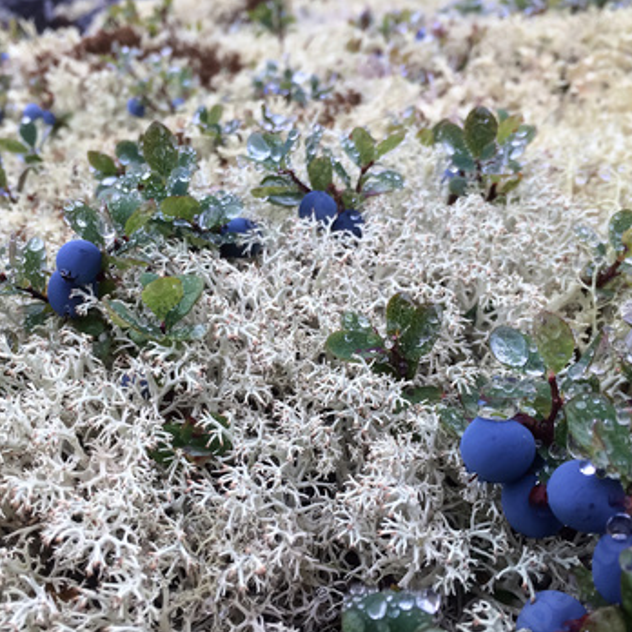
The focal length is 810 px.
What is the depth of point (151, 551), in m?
0.113
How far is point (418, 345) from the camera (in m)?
0.122
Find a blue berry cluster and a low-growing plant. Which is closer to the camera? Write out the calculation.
Blue berry cluster: pixel (75, 276), depth ≈ 12.9 cm
Low-growing plant: pixel (482, 153), depth ≈ 16.2 cm
Depths: 12.9 < 16.2
Closer to the camera: blue berry cluster
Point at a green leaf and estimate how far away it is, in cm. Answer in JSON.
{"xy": [600, 433], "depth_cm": 9.7}
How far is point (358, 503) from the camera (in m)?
0.111
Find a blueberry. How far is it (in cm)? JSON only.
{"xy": [583, 496], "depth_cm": 9.8}
